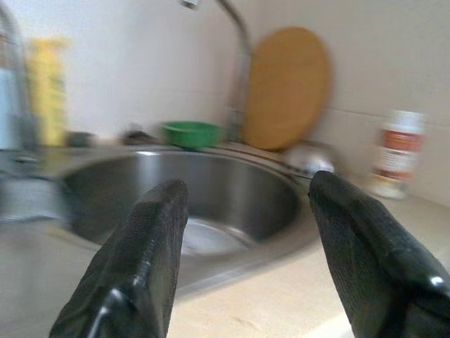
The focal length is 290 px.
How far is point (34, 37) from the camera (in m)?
0.500
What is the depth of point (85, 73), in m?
0.560
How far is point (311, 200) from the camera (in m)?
0.105
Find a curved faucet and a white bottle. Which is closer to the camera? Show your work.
Curved faucet: pixel (242, 77), depth ~ 69.0 cm
White bottle: pixel (394, 165), depth ~ 41.6 cm
Depths: 41.6 < 69.0
Answer: white bottle
